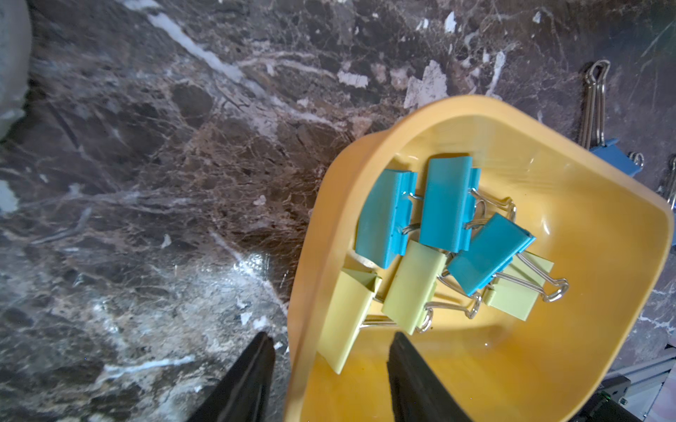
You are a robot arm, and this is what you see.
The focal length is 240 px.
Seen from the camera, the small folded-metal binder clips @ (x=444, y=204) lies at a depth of 5in.
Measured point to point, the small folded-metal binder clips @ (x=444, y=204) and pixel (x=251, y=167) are 4in apart.
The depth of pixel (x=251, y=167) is 5in.
